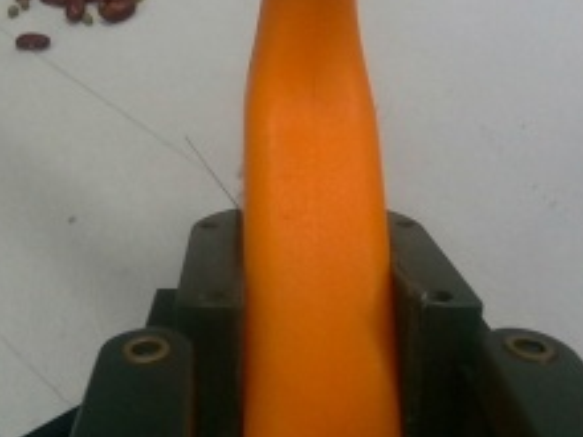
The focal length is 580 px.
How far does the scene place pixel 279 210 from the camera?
0.302ft

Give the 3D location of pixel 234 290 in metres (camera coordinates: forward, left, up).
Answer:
(0.081, 0.008, -0.010)

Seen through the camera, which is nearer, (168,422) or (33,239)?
(168,422)

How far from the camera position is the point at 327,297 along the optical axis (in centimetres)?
8.6

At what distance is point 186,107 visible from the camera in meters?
0.235

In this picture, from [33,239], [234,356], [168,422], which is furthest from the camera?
[33,239]

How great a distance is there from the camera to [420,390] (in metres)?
0.079

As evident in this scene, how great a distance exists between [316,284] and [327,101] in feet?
0.117

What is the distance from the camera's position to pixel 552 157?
233 millimetres

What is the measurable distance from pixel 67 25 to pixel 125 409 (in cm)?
24.0

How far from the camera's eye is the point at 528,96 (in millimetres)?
249

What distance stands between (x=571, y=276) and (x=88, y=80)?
20.2cm

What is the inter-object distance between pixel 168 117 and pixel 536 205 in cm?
14.6

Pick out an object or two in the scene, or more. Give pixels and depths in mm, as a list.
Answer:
- orange handle (314, 237): 90 mm

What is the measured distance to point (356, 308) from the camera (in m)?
0.085

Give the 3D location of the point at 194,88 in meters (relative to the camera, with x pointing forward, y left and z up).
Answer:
(0.241, 0.041, 0.055)

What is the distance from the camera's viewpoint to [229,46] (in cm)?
25.5

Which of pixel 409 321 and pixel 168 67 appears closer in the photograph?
pixel 409 321
